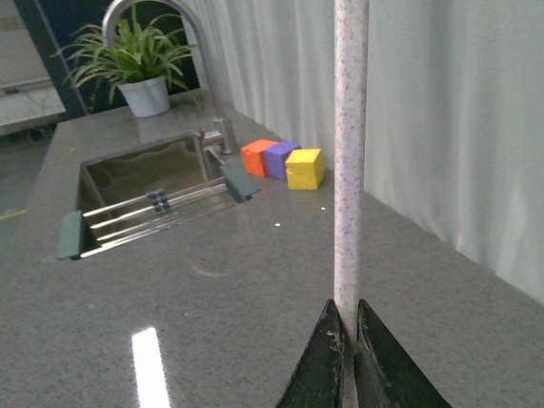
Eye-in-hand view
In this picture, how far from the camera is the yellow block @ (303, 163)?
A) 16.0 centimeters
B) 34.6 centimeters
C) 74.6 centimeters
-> C) 74.6 centimeters
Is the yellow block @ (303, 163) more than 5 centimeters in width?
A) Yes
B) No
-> A) Yes
